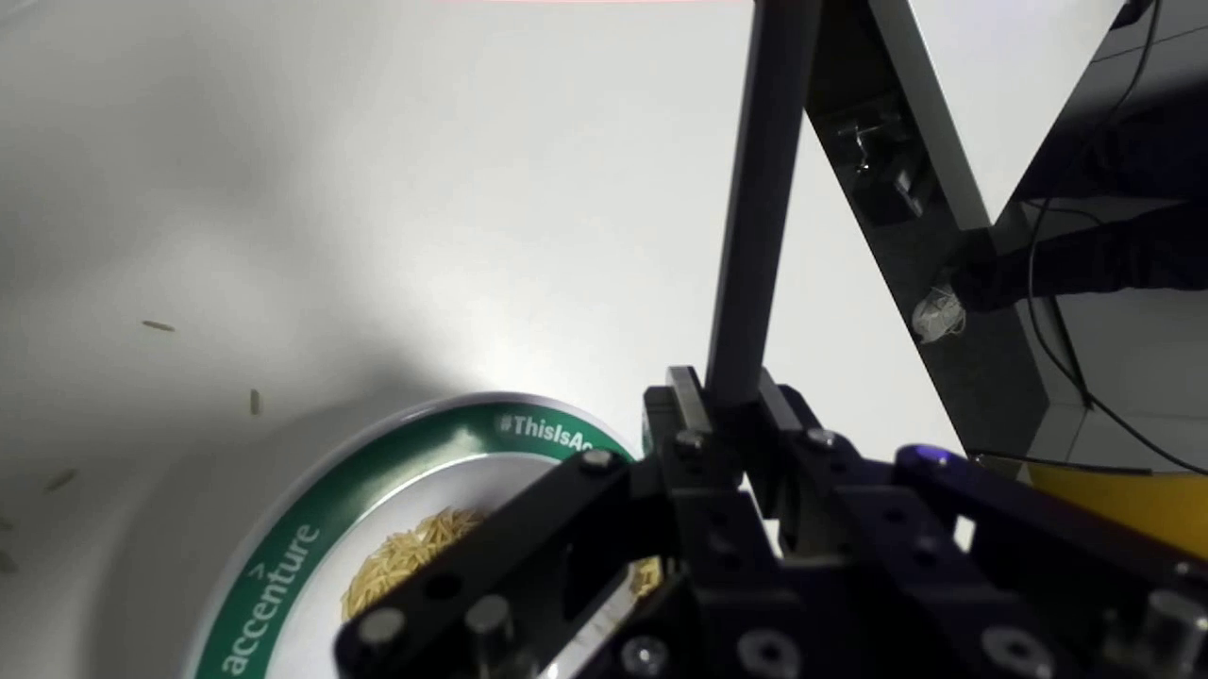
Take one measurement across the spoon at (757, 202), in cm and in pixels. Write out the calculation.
True size ≈ 1.2 cm
Opposite edges: (730, 199), (788, 206)
Size in the image = √((788 − 730)² + (206 − 199)²) = 58 px
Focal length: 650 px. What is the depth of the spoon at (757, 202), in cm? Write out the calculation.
Depth = focal length × true size / size in the image = 650 × 1.2 / 58 = 13.4 cm
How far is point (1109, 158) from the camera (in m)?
1.47
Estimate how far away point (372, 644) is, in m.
0.08
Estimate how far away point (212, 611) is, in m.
0.16
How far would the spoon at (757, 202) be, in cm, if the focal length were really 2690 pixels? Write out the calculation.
Depth = focal length × true size / size in the image = 2690 × 1.2 / 58 = 55.7 cm
